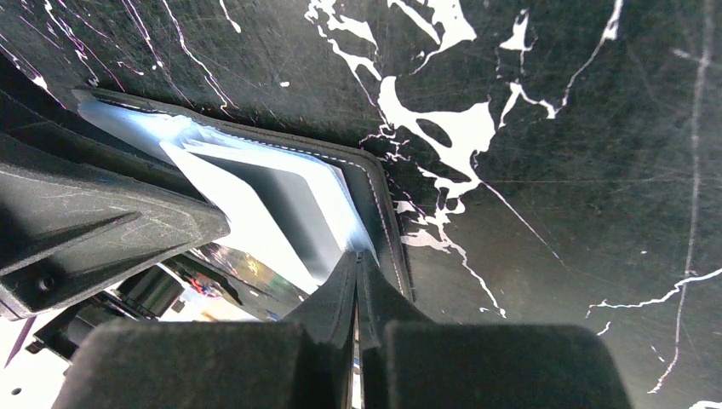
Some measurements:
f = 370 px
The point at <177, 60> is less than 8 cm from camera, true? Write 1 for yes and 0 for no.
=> 0
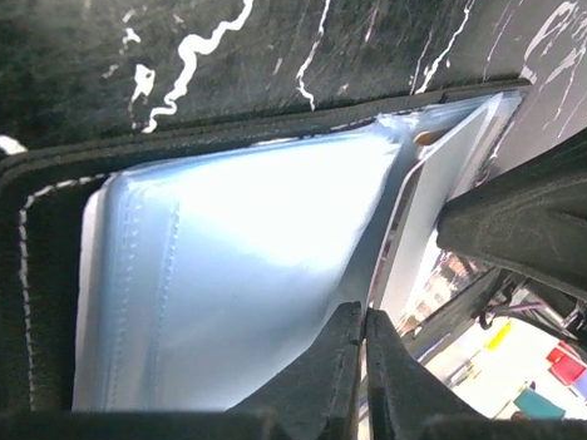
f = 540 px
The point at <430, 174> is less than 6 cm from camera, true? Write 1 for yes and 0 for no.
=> 0
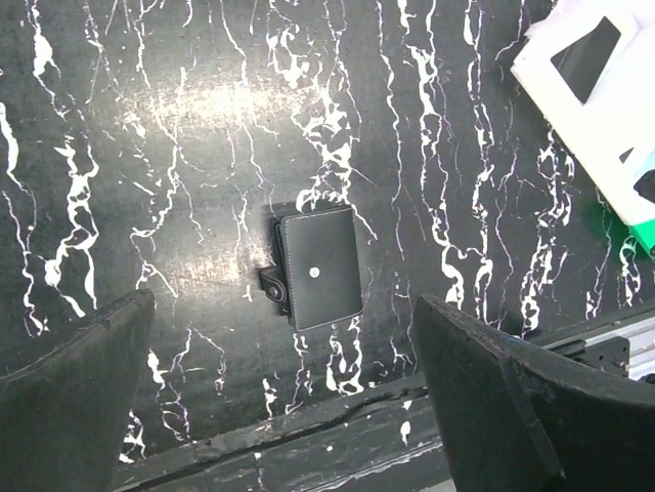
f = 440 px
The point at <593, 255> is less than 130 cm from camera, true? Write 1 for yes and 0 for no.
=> 1
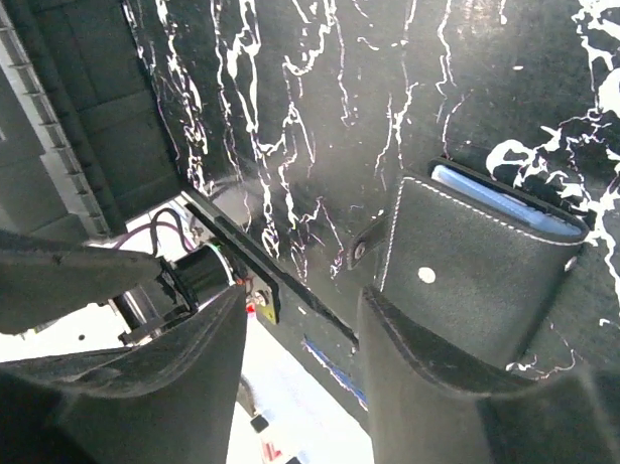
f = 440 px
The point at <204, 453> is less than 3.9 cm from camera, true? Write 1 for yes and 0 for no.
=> 0
